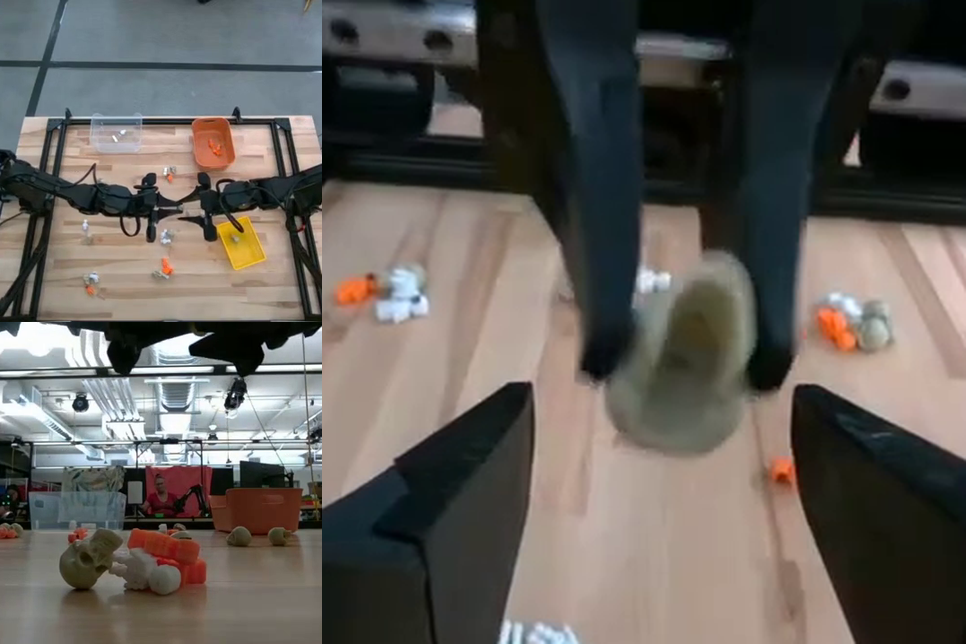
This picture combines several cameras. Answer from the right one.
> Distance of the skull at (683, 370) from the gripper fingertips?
0.027 meters.
